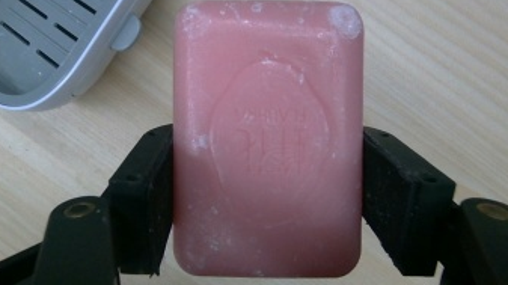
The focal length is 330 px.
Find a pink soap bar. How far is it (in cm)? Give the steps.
Position in the image: (269, 55)
Edge pixels: (266, 276), (269, 2)
Apparent size = √((269 − 266)² + (276 − 2)²) = 274 px
Physical size ≈ 7.3 cm
Distance = focal length × physical size / apparent size = 330 × 7.3 / 274 = 8.8 cm
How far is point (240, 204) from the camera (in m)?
0.086
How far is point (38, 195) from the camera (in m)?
0.204
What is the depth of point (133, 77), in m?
0.203
